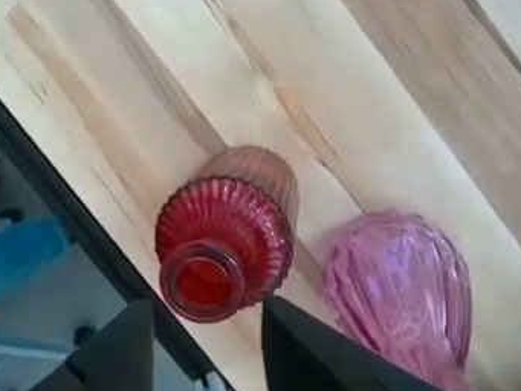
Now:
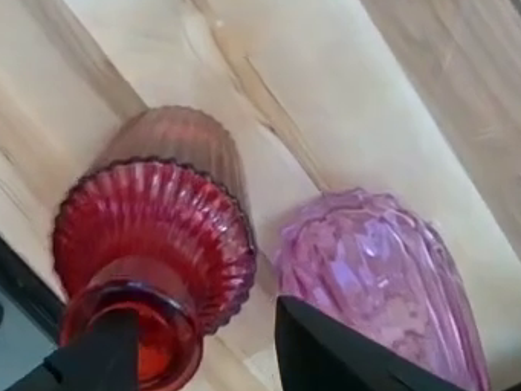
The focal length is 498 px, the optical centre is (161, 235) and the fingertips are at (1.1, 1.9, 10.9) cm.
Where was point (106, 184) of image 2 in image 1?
[193, 191]
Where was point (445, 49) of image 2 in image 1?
[461, 102]
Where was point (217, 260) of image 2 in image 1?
[264, 246]
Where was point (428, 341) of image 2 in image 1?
[438, 342]
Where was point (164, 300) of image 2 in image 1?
[226, 258]
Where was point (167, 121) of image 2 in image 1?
[241, 155]
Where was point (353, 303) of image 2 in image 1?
[379, 302]
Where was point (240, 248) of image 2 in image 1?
[280, 239]
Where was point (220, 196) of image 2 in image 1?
[268, 203]
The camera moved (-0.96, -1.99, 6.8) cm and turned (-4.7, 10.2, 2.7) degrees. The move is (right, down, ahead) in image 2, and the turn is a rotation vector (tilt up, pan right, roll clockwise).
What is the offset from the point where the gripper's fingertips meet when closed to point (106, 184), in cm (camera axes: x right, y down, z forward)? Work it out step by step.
Match in image 1: (193, 191)
Lens distortion: small
With the camera's turn undone = (193, 191) rotated by (4.7, -10.2, -2.7) degrees = (101, 150)
Shift in y = 150 − 184 = -34 px
Pixels from centre = 150 − 235 = -85 px
Depth = (focal length × move down − pixels from centre × move ahead) / shift = (498 × (-1.99) − (-85) × 6.8) / (-34) = (-991.02 − (-578)) / (-34) = -413.02 / (-34) = 12.1 cm
Right of the camera = (x − centre x) × depth / focal length = (106 − 161) × 12.1 / 498 = -1.3 cm
Down from the camera = (y − centre y) × depth / focal length = (184 − 235) × 12.1 / 498 = -1.2 cm
From the fingertips = (right, down, depth) − fingertips = (-1.3, -1.2, 12.1) − (1.1, 1.9, 10.9) = (-2.4, -3.1, 1.2) cm
Would the fingertips close on that exact spot? no
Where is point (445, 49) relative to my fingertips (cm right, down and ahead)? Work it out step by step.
Match in image 1: (461, 102)
Lens distortion: small
With the camera's turn undone = (461, 102) rotated by (4.7, -10.2, -2.7) degrees = (350, 59)
Shift in x = 350 − 445 = -95 px
Pixels from centre = 350 − 161 = 189 px
Depth = (focal length × move right − pixels from centre × move ahead) / shift = (498 × (-0.96) − 189 × 6.8) / (-95) = (-478.08 − 1285.2) / (-95) = -1763.28 / (-95) = 18.6 cm
Right of the camera = (x − centre x) × depth / focal length = (445 − 161) × 18.6 / 498 = 10.6 cm
Down from the camera = (y − centre y) × depth / focal length = (49 − 235) × 18.6 / 498 = -6.9 cm
From the fingertips = (right, down, depth) − fingertips = (10.6, -6.9, 18.6) − (1.1, 1.9, 10.9) = (9.5, -8.8, 7.7) cm
Would the fingertips close on that exact spot? no
